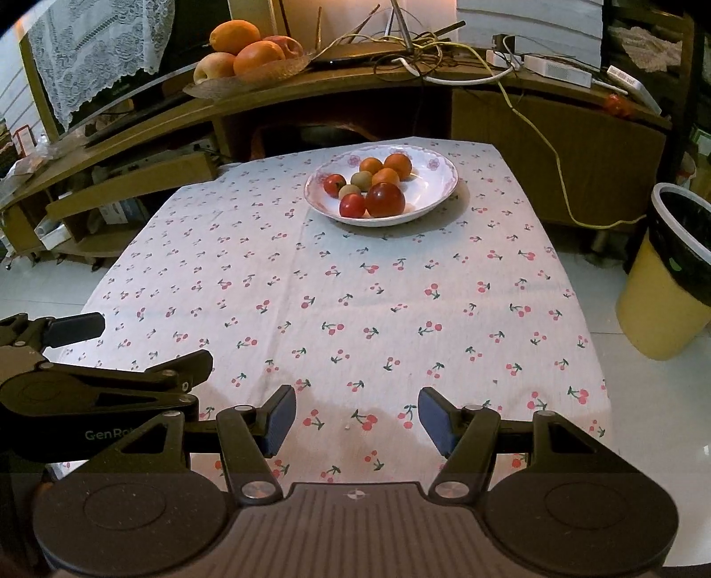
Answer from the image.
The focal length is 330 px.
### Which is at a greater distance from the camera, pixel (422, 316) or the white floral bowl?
The white floral bowl is the more distant one.

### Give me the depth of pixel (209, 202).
It's about 17.7 inches away.

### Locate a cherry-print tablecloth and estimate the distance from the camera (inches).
(356, 289), 11.5 inches

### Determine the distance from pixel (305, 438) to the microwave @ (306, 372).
The camera can't see the microwave from here.

